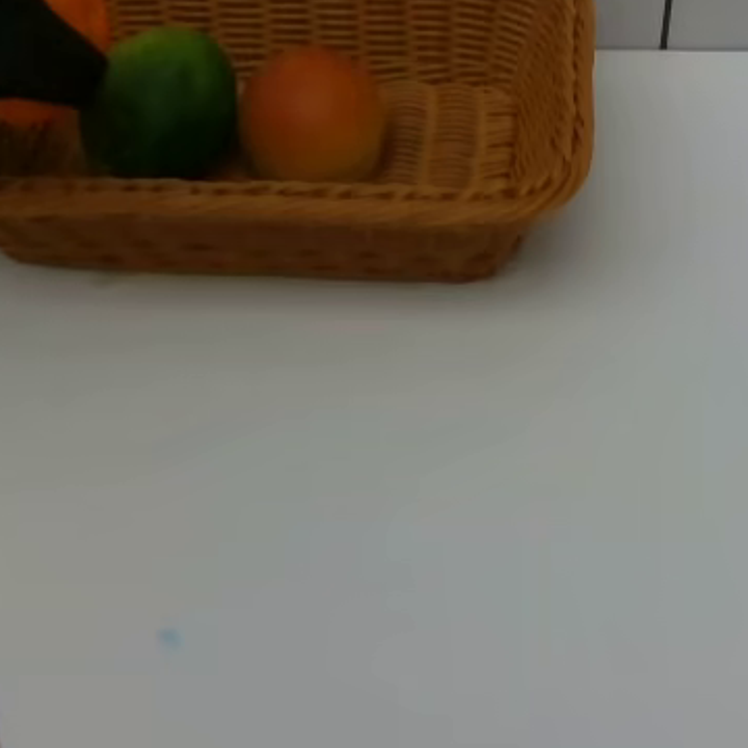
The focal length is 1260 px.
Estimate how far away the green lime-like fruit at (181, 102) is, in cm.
56.3
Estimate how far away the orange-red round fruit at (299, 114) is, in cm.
57.1
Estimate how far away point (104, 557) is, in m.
0.460
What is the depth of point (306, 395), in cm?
50.8
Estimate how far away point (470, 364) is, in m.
0.517
